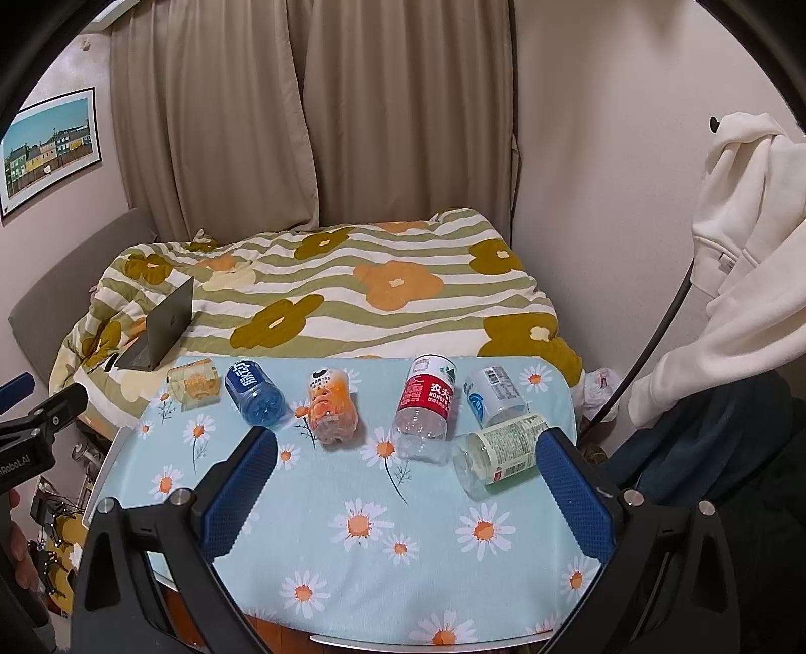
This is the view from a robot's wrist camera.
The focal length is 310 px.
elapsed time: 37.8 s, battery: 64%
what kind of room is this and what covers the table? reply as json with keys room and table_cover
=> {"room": "bedroom", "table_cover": "light blue cloth with white daisies"}
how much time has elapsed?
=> 37.8 s
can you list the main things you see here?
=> there are several plastic bottles and containers on a table, a bed with a laptop on it, curtains, a framed picture, a hanging white garment and black gripper fingers with blue pads.
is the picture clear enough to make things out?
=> yes, it's fairly sharp and evenly lit, with dark curved edges around the corners.
Figure out whether the object seen at (255, 393) or the pale green-label cup seen at (501, 452) is nearer the camera.
=> pale green-label cup
